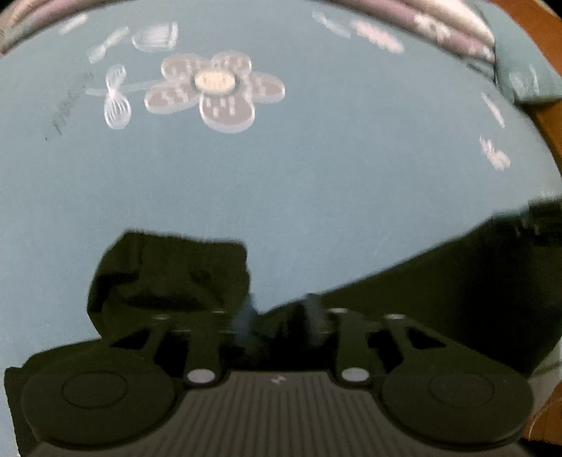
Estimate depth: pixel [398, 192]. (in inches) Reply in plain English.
Seen from the camera, pixel [398, 192] lies at a depth of 11.2 inches.

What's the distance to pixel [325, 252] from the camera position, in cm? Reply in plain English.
In camera coordinates, pixel [325, 252] has a depth of 23.7 centimeters.

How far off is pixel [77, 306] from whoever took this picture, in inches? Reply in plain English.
The range from the camera to pixel [77, 306] is 6.8 inches.

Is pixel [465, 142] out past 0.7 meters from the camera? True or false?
false

